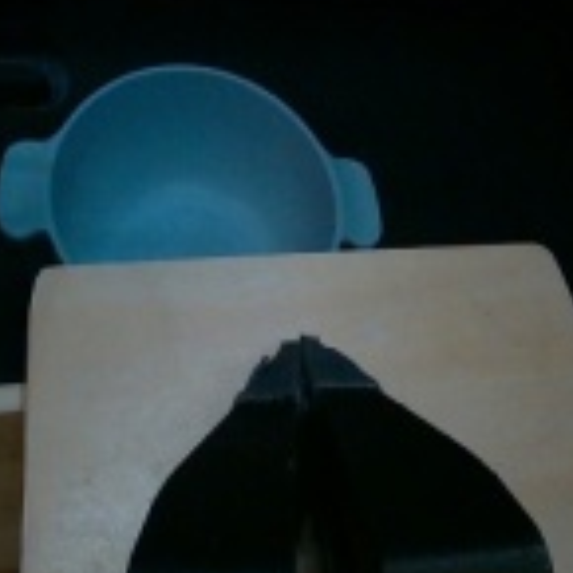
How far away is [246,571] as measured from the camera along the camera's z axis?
7.3 cm

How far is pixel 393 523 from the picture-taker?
0.080 metres

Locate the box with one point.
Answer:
(160, 405)

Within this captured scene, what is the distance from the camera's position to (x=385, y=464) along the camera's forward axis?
9.2cm

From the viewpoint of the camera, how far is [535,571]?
7.3cm

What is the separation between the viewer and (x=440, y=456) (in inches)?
3.63

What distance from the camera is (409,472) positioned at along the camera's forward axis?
89 mm

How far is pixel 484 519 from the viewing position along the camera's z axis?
0.258 feet

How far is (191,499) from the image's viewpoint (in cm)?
8.4
